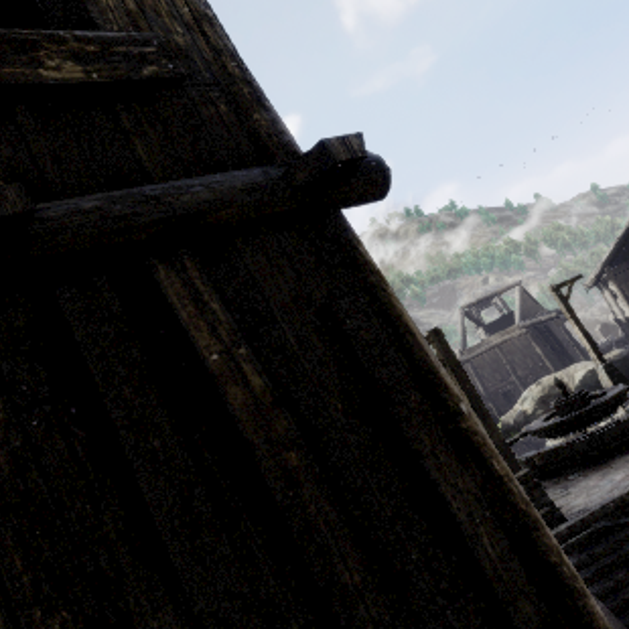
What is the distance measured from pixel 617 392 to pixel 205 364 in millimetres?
19888

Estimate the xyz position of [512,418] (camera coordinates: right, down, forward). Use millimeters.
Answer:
(11502, 6042, 41309)

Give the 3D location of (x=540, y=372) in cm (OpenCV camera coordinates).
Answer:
(1490, 366, 4663)

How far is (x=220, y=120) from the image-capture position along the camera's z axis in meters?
3.32

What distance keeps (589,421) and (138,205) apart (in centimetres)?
1960

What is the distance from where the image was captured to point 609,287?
1719 inches

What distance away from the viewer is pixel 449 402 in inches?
127

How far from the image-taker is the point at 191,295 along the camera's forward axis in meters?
2.66

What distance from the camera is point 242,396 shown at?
2592 mm

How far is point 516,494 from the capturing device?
321 cm

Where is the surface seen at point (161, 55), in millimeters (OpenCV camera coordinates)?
(-788, -1326, 3151)

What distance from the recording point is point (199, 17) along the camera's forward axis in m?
3.53

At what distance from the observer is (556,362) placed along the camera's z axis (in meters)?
47.6

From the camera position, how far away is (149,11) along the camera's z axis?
132 inches
